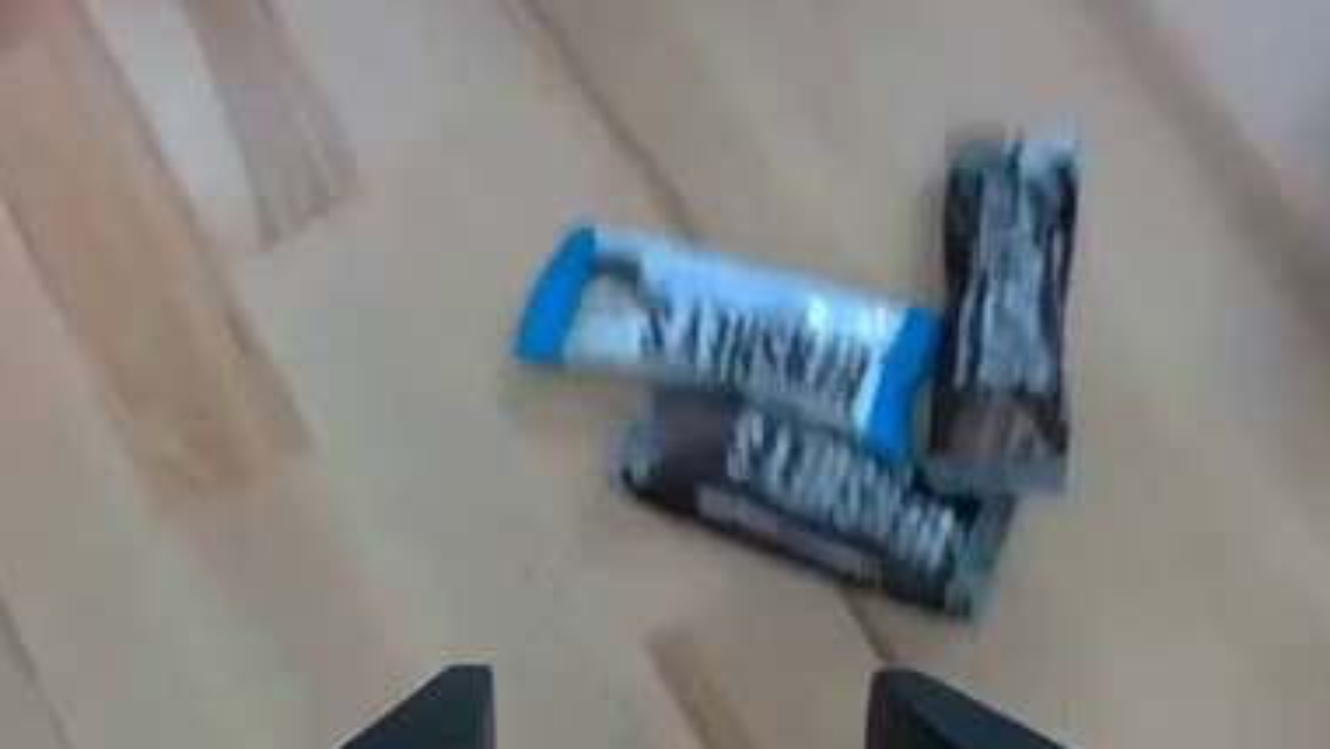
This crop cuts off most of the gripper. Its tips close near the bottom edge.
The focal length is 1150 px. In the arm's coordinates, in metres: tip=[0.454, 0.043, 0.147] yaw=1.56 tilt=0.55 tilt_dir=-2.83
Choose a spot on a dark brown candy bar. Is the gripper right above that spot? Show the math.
Dark brown candy bar: pixel (743, 470)
Where the gripper would land: (777, 727)
Error right in the picture ≈ -0.006 m
Error up in the picture ≈ 0.055 m
Picture right, in the arm's axes = (cos(yaw), sin(yaw)) = (cos(1.56), sin(1.56)) = (0.011, 1.000)
Picture up, in the arm's axes = (-sin(yaw), cos(yaw)) = (-1.000, 0.011)
Move = error right * picture right + error up * picture up = -0.006 * (0.011, 1.000) + 0.055 * (-1.000, 0.011) = (-0.055, -0.005) m
Goal = tip + move = (0.454, 0.043) + (-0.055, -0.005) = (0.399, 0.038) m
Distance to move = sqrt((-0.055)^2 + (-0.005)^2) = 0.055 m
Lined up (within 0.02 m)? 0.055 >= 0.02, so no
